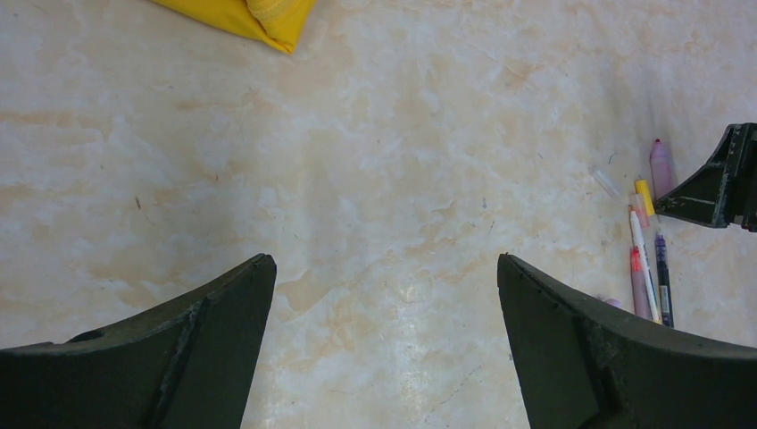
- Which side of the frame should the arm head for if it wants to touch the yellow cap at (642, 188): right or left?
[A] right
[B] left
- [A] right
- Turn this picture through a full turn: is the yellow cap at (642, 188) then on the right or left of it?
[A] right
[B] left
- [A] right
